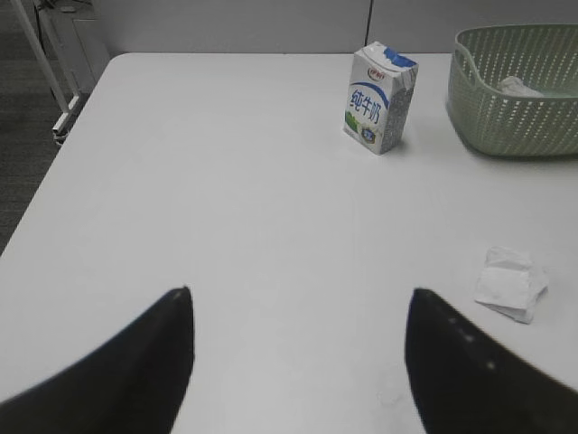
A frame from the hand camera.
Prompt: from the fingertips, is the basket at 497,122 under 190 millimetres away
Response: no

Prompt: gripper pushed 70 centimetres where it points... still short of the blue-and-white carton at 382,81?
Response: no

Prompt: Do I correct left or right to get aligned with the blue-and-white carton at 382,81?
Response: right

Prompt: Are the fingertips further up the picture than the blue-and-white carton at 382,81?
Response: no

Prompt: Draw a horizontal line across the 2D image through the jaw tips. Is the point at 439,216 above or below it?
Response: above

